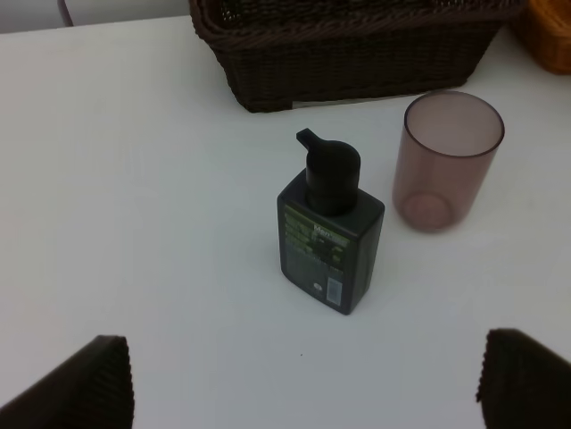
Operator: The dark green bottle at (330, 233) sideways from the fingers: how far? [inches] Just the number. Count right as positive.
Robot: +0.9
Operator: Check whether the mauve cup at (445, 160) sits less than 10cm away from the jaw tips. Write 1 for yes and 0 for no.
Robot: 0
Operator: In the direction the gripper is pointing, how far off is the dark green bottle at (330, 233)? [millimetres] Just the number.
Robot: 196
